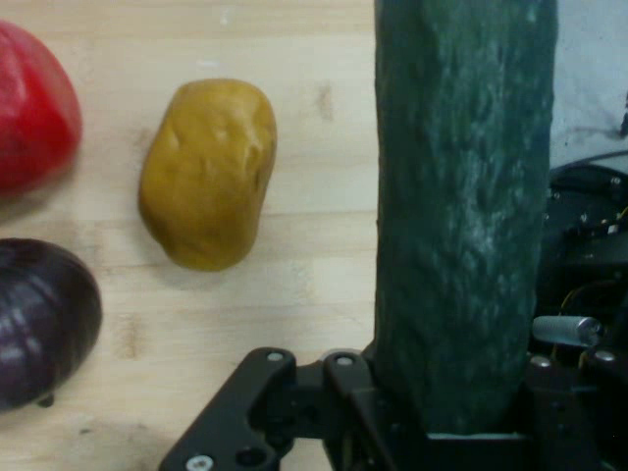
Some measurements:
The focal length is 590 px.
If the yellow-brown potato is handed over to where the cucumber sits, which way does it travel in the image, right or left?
Right
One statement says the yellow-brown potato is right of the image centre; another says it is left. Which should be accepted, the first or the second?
The second
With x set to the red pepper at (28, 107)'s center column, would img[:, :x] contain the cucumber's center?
No
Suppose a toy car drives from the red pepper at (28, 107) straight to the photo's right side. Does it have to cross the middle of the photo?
Yes
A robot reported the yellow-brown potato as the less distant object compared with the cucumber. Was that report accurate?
No
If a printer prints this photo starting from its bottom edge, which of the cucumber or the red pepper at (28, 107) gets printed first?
The cucumber
